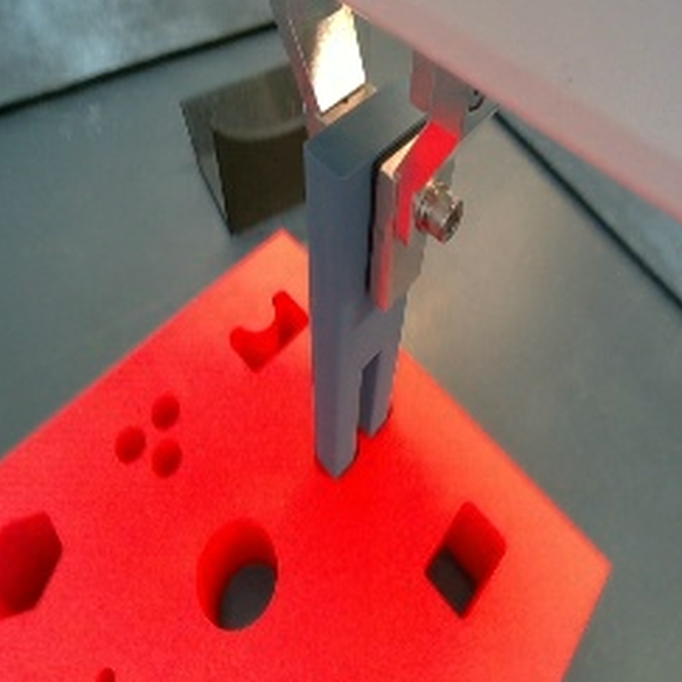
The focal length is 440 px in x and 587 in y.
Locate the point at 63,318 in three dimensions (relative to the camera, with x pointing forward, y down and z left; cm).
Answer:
(31.5, -1.2, 20.1)

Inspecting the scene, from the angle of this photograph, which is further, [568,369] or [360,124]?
[568,369]

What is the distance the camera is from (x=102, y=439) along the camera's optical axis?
0.218 m

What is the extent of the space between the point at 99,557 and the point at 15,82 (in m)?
0.407

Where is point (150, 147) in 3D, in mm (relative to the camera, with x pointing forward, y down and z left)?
(411, -137, 179)

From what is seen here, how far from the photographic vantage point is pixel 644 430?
0.287 m

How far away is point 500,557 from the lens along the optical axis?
7.96 inches

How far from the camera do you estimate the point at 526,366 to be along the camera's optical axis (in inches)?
12.13

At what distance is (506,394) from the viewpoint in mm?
297

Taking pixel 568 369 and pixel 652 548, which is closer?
pixel 652 548

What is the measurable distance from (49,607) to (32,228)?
0.878ft

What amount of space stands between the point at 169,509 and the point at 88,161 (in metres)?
0.308

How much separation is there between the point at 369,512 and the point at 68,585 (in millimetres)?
133

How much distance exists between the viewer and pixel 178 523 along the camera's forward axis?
0.200 metres

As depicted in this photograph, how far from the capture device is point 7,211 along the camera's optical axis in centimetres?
36.5

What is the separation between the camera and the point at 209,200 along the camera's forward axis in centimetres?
37.8

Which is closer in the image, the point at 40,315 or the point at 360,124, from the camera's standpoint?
the point at 360,124

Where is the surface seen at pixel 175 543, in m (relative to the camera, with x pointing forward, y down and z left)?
(0.196, 0.068, 0.074)

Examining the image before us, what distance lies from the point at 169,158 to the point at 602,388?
384 mm

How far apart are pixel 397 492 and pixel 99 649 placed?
0.444 feet

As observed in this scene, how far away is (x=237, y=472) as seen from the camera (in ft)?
0.695

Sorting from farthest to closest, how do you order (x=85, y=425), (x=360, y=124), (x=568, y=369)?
(x=568, y=369) → (x=85, y=425) → (x=360, y=124)

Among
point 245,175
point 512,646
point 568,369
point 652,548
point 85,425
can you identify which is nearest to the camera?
point 512,646
